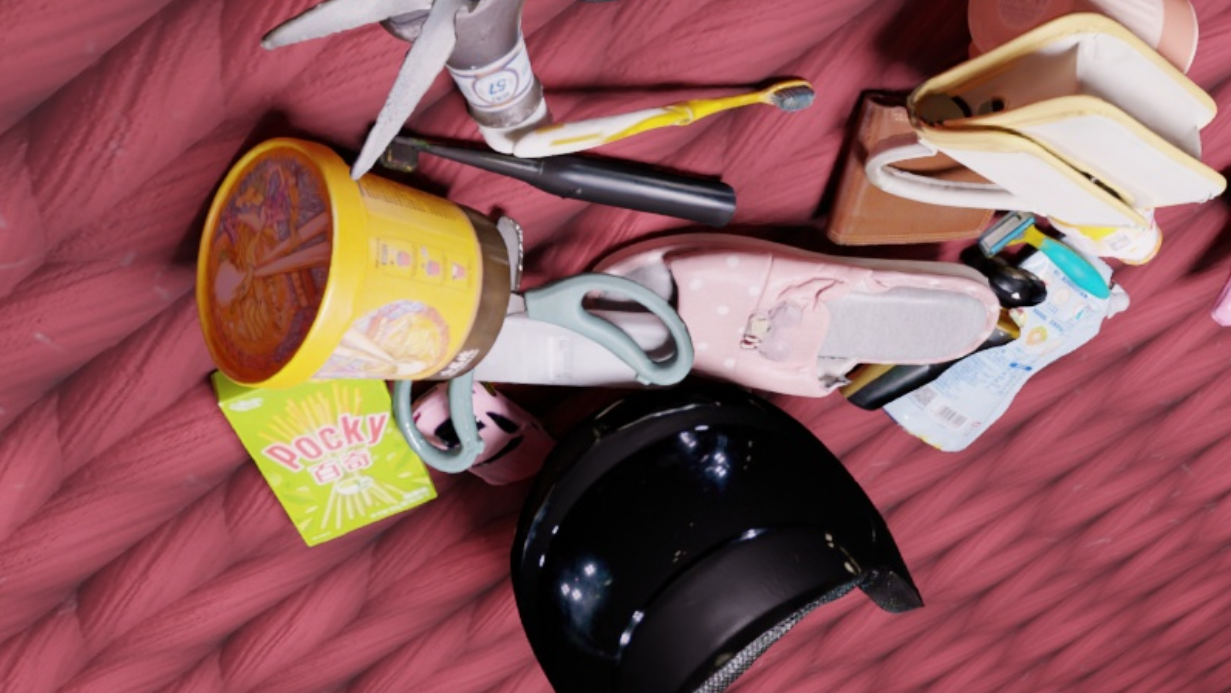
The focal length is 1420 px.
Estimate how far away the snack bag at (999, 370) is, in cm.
105.3
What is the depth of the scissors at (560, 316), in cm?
81.4
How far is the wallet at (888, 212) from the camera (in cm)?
87.8
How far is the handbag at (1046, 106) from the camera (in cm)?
79.9
